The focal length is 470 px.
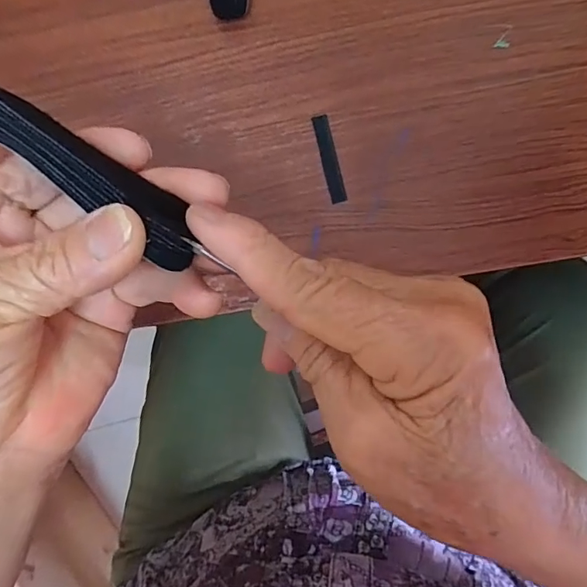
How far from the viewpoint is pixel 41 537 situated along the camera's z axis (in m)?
0.638

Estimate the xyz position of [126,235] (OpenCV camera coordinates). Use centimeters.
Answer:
(-4.8, -1.7, 13.4)

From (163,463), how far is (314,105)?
29.2 cm

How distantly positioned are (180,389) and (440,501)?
0.917ft

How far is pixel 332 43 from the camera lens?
11.53 inches

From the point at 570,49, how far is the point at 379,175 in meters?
0.143

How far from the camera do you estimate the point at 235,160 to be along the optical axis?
28.6 cm

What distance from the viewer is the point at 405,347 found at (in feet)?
0.410

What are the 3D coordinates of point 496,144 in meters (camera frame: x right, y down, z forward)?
(0.123, -0.090, 0.284)

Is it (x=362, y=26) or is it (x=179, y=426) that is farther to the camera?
(x=179, y=426)

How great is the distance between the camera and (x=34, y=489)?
0.173 m

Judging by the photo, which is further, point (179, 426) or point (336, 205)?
point (179, 426)

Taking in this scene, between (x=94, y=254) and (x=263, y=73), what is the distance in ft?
0.673

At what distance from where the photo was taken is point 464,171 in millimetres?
283

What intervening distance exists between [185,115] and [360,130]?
10.8 cm

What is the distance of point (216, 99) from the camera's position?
11.40 inches

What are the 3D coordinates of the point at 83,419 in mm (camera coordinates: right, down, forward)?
(-77, 46, 172)

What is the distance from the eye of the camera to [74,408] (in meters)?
0.166

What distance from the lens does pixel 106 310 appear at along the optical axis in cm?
18.0

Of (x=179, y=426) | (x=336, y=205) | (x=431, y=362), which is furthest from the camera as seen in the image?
(x=179, y=426)

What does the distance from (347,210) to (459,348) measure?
0.174 metres

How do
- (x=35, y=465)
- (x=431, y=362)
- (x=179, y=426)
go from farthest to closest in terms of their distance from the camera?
(x=179, y=426)
(x=35, y=465)
(x=431, y=362)

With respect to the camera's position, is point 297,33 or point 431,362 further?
point 297,33
